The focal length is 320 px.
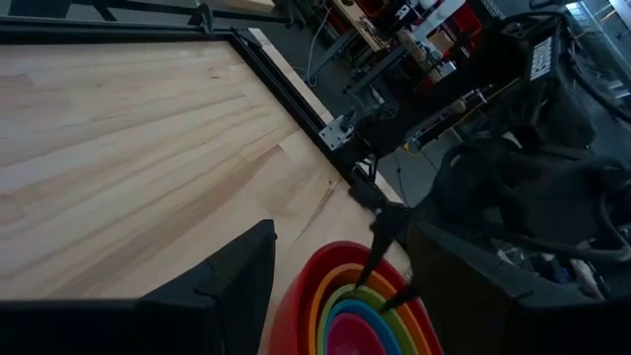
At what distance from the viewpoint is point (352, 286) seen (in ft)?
1.31

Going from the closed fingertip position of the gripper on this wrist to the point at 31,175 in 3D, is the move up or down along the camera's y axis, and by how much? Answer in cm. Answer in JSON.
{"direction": "up", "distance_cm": 2.4}

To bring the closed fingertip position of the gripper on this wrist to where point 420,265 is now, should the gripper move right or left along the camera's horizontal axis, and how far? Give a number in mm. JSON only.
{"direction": "right", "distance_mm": 21}

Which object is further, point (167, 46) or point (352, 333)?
point (167, 46)

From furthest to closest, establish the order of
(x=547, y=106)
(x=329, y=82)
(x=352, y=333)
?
(x=329, y=82), (x=352, y=333), (x=547, y=106)

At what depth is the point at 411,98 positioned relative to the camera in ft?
2.01

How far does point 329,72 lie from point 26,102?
347.9cm

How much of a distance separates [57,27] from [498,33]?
0.60 metres

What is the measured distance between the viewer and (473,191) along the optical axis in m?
0.30

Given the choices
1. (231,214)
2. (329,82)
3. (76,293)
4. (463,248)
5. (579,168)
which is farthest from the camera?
(329,82)

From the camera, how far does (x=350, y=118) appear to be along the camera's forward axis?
2.775 feet

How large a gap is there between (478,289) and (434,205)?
0.850ft

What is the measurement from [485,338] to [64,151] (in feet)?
1.30

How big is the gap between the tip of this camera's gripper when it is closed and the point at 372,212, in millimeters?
662

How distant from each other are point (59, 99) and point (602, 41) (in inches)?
207.55

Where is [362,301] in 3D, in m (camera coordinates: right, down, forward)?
(0.058, 0.157, 0.416)

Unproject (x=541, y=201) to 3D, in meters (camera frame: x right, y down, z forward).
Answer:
(0.166, 0.015, 0.235)

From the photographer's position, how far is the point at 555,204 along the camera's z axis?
23.5 cm

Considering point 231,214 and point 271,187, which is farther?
point 271,187

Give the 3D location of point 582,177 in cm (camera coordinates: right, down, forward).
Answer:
(19.4, -0.3, 23.2)

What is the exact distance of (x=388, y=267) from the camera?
446 mm

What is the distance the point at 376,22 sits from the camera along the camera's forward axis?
3152 mm

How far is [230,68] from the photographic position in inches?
25.56

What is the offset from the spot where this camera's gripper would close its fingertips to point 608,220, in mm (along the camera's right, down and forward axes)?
(206, 10, 125)

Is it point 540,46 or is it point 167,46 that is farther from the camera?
point 167,46

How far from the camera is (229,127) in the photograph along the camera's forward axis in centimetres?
54.1

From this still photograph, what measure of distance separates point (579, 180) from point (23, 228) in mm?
443
